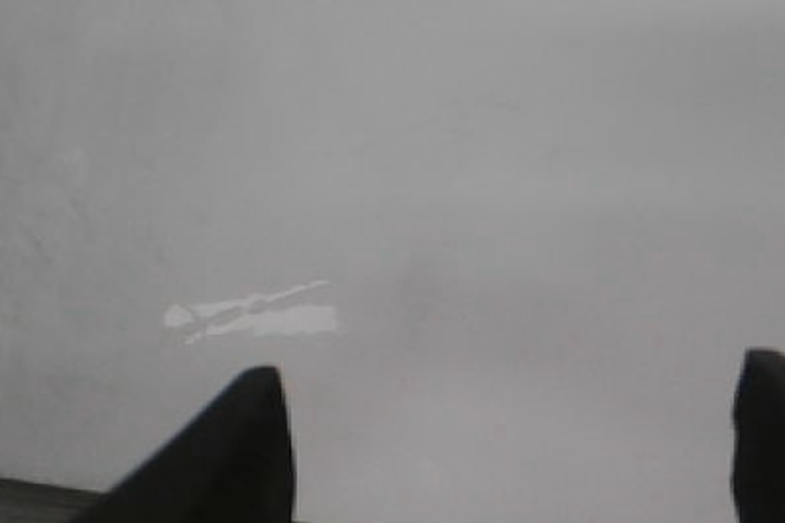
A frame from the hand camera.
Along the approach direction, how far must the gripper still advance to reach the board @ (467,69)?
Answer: about 7.2 in
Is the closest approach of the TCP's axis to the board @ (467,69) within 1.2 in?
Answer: yes
